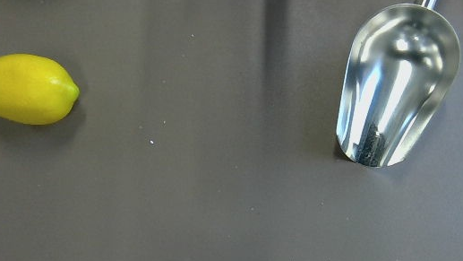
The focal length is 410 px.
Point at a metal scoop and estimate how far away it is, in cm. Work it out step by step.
Pixel: (400, 82)
Edges: (355, 35), (448, 89)
Apparent size = sqrt((448 - 355)^2 + (89 - 35)^2) = 108 px
Real size: about 9.7 cm
Depth = focal length * real size / apparent size = 410 * 9.7 / 108 = 36.8 cm
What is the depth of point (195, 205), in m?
0.394
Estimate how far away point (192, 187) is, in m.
0.398
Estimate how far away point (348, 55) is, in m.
0.417
